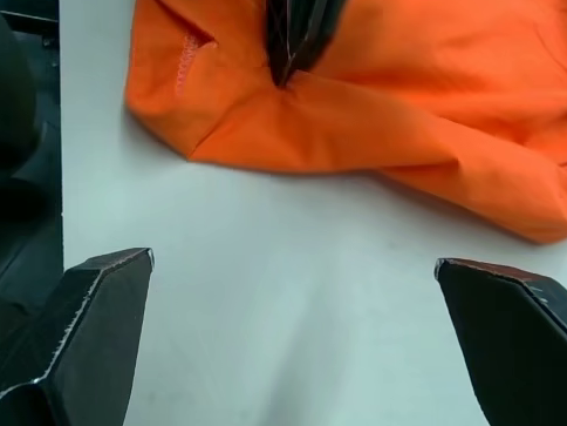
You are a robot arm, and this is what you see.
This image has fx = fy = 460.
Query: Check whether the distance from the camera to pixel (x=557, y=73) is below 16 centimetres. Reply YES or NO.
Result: NO.
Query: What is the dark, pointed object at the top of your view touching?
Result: the orange fabric
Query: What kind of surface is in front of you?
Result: a smooth, whitish tabletop
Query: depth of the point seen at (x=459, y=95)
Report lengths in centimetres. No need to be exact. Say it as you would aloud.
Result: Twenty-two centimetres.
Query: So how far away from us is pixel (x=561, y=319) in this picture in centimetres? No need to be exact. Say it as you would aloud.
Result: Seven centimetres.
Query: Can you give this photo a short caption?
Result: A piece of orange fabric lies on a pale tabletop, with a dark object touching it and gripper fingers in the foreground.
